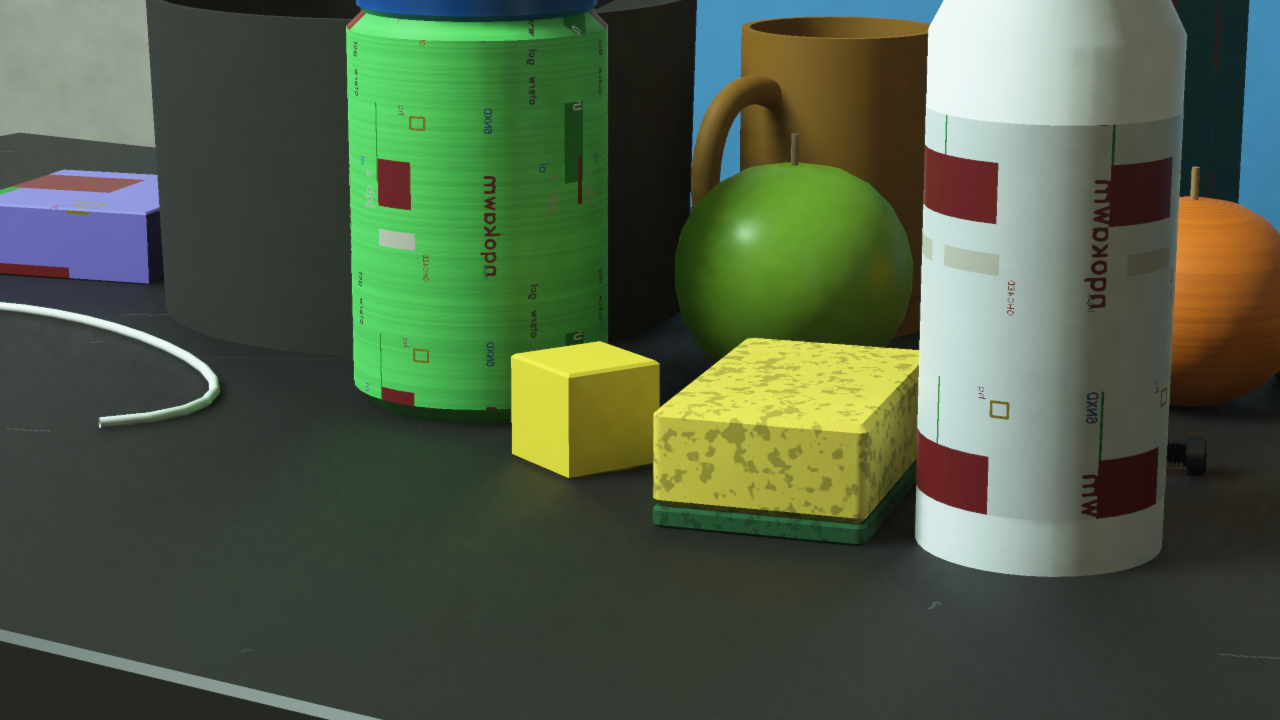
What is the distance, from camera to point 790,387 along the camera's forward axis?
756 millimetres

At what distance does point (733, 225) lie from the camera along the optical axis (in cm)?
86.5

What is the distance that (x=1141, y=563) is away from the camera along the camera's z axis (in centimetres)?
71.0

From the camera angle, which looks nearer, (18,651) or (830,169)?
(18,651)

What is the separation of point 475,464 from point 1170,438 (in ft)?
0.695

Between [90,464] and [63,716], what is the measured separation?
16.2 cm

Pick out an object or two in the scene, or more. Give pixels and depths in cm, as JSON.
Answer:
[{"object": "box", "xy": [83, 227], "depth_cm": 104.9}]

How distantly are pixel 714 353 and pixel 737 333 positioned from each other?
0.018 metres

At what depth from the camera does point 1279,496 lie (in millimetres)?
772

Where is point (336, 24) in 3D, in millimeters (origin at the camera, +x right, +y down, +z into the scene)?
(-100, -111, 905)

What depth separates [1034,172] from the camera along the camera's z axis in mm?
677

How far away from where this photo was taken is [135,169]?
130.5cm

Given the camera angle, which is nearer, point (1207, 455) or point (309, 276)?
point (1207, 455)

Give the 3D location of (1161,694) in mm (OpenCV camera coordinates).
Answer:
(118, 75, 618)

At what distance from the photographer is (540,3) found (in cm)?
82.0

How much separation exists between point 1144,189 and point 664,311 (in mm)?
326

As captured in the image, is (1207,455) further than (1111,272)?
Yes

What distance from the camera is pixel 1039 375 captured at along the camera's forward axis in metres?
0.688
